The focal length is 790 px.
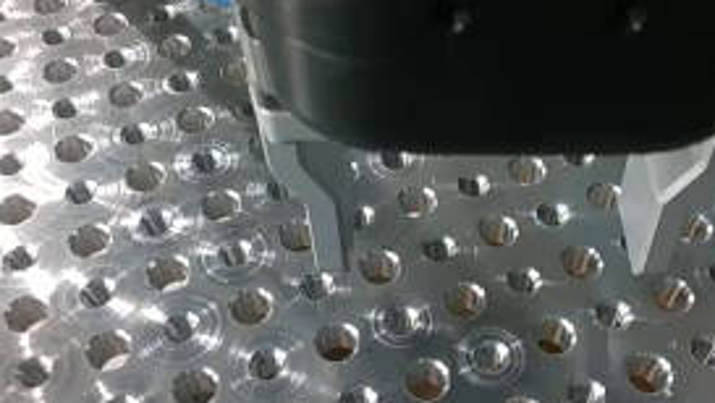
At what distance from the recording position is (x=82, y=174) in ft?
0.64

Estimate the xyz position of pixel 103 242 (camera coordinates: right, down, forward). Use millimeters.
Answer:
(-56, 9, 183)

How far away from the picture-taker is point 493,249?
176 millimetres

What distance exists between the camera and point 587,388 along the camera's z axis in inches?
6.14

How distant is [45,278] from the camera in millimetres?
177

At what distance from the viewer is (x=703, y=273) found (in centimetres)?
17.0

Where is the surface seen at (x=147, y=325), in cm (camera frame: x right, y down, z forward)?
(-4.3, 2.6, 16.9)

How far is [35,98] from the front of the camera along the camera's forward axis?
0.691 ft

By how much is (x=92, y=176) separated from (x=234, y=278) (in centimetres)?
4.6

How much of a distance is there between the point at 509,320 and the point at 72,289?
93mm

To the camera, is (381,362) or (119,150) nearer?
(381,362)

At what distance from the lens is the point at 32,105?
209 mm

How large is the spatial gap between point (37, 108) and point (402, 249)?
0.10 m

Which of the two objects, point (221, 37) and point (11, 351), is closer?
point (11, 351)

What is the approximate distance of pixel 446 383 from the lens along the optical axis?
0.517ft

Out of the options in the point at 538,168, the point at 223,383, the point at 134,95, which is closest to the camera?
the point at 223,383

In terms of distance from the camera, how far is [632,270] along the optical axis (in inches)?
6.73

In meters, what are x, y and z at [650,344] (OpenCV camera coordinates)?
(0.061, 0.030, 0.160)

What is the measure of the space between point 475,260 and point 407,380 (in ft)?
0.11

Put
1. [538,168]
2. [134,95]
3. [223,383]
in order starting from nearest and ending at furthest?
[223,383] → [538,168] → [134,95]

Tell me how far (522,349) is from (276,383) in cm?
5.0
